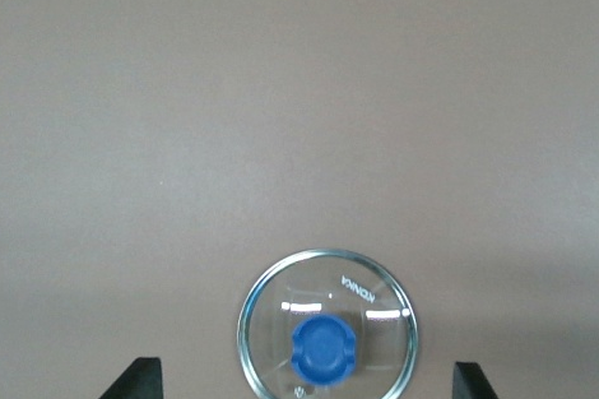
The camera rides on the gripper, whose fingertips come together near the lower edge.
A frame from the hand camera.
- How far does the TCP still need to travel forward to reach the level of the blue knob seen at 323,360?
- 25.5 cm along the approach axis.
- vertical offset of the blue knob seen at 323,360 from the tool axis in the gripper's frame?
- Move the gripper 9.6 cm down.
